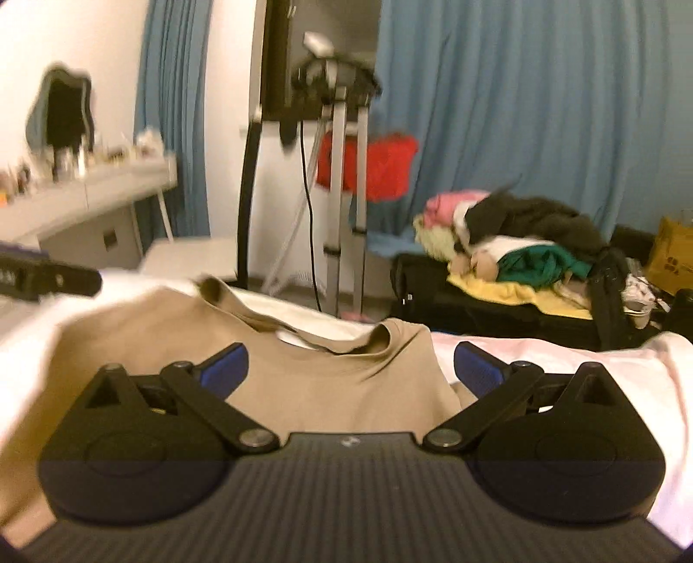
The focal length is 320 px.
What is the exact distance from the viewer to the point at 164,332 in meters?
0.315

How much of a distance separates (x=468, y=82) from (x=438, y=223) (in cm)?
59.8

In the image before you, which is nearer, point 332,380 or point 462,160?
point 332,380

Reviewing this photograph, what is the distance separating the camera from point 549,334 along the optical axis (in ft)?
2.530

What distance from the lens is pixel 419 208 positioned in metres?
1.300

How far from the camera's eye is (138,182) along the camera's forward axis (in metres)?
1.196

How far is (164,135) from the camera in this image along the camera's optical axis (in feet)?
4.636

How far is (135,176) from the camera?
1.173m

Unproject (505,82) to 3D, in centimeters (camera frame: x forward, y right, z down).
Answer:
(101.3, 60.4, -74.1)

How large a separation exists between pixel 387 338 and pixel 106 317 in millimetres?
333

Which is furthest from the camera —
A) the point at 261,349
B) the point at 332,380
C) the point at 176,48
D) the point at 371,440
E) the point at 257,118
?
the point at 176,48

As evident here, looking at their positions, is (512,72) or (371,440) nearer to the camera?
(371,440)

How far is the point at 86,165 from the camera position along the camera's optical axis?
105.6 centimetres

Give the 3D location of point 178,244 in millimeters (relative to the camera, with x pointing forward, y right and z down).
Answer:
(1236, -742, -107)

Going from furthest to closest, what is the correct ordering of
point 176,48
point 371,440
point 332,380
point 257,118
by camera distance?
point 176,48
point 257,118
point 332,380
point 371,440

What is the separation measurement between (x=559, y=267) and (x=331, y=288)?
0.699 meters

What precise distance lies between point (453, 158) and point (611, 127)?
0.762 meters

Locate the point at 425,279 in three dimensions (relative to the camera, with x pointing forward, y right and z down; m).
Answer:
(0.940, 0.218, 0.028)

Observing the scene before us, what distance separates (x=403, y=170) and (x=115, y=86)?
1592 mm

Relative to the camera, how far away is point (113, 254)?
146.6 cm

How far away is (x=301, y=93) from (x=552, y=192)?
3.511ft

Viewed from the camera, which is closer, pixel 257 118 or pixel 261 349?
pixel 261 349

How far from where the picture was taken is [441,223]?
108.0cm
